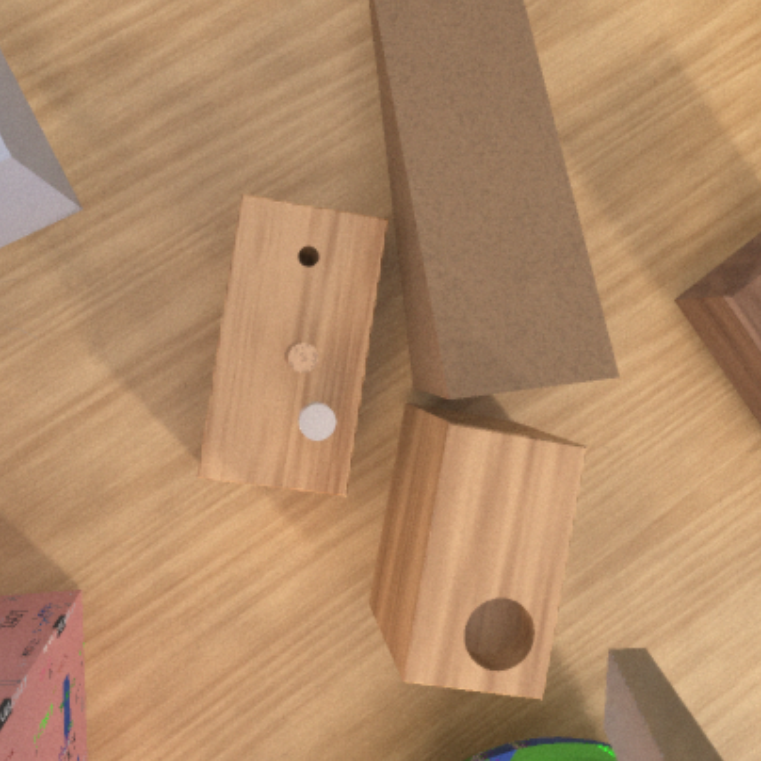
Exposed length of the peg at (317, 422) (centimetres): 0.7 cm
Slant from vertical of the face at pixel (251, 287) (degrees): 90°
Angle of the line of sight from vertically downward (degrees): 9°
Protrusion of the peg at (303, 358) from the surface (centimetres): 2.5 cm
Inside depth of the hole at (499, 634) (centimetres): 1.1 cm
